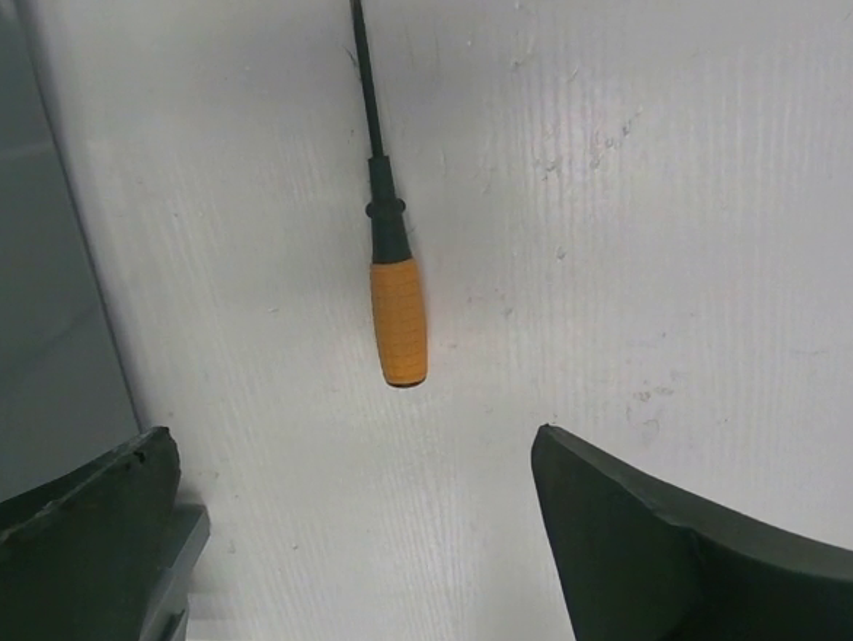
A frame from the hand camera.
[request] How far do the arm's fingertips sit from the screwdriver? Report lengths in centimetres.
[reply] 11.7
